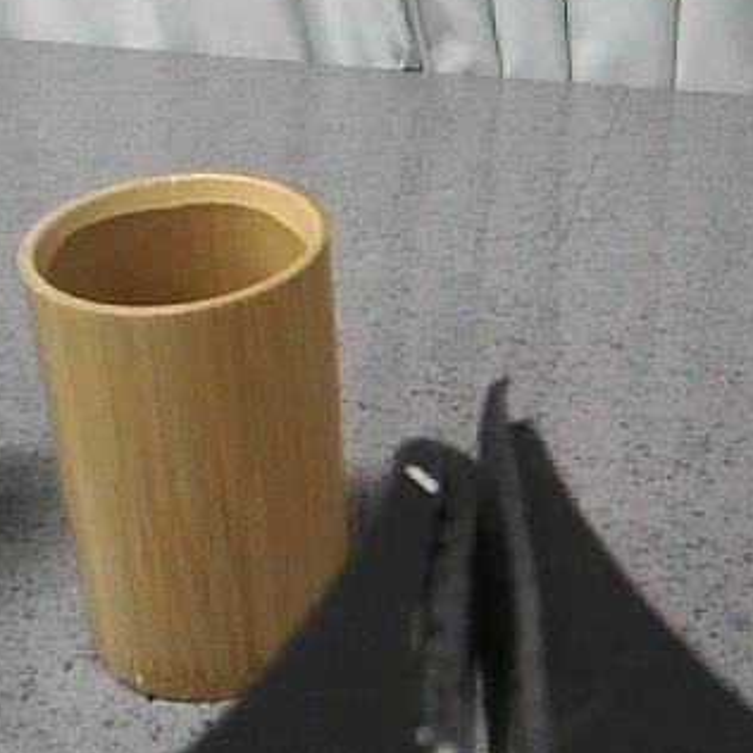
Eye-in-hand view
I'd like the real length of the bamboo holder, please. 15.0 cm
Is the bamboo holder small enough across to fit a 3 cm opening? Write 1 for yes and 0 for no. 0
